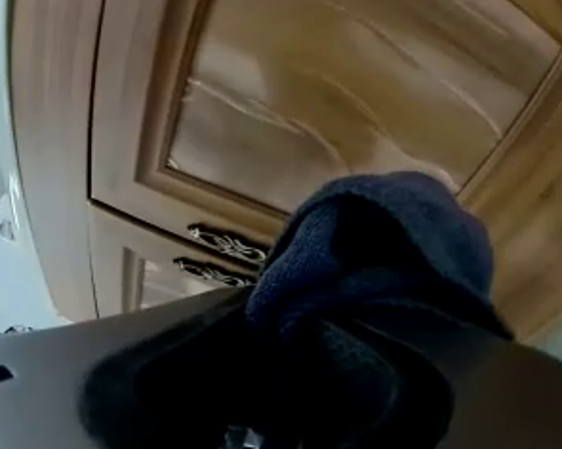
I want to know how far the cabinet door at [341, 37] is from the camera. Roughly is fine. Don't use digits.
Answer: One hundred eleven millimetres.
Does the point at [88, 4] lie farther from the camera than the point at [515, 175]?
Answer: No.
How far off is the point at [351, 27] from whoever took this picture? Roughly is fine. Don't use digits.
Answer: One hundred eight millimetres.
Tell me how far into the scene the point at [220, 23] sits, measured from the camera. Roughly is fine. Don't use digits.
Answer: One hundred eleven millimetres.
